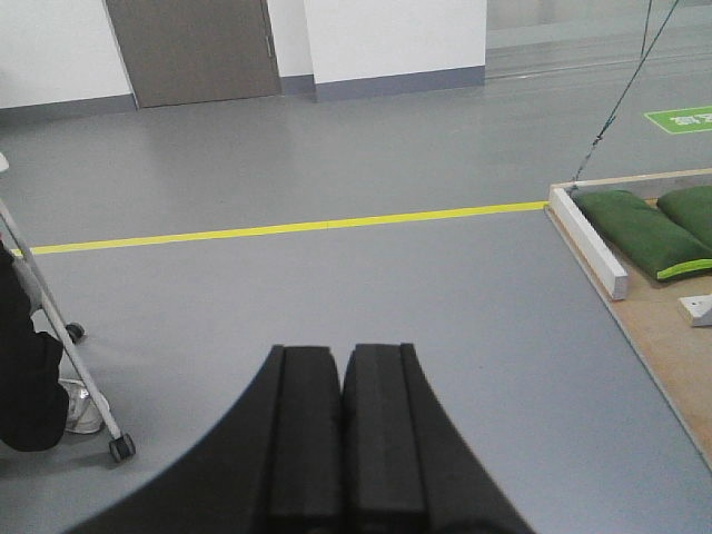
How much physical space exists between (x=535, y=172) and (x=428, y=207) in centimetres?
47.0

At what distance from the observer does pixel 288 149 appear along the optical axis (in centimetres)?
264.7

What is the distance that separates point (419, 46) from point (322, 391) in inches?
124.07

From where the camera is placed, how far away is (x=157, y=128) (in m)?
3.165

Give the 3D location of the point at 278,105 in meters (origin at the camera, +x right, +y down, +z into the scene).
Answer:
(-0.376, -0.810, 3.258)

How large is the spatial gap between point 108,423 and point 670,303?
1353mm

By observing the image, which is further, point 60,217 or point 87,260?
point 60,217

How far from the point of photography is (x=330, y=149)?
2582mm

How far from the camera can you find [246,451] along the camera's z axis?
0.303ft

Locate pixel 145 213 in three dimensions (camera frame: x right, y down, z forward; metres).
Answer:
(-0.802, -0.120, 2.253)

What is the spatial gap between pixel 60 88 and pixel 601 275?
331.9 centimetres

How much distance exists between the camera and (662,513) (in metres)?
0.970

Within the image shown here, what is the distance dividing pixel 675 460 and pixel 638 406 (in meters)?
0.134

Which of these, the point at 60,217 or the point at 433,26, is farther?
the point at 433,26

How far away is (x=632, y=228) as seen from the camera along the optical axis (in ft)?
5.129

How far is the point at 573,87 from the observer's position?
9.531 feet

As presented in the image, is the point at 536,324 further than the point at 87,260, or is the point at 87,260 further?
the point at 87,260

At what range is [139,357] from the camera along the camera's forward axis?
1494mm

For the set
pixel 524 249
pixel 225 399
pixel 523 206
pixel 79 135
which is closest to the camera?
pixel 225 399

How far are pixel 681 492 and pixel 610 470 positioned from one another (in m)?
0.119

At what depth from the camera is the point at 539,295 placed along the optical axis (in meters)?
1.511

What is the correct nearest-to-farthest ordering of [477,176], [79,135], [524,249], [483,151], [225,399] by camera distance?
[225,399], [524,249], [477,176], [483,151], [79,135]

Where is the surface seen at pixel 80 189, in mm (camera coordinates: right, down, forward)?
(-1190, -240, 2529)
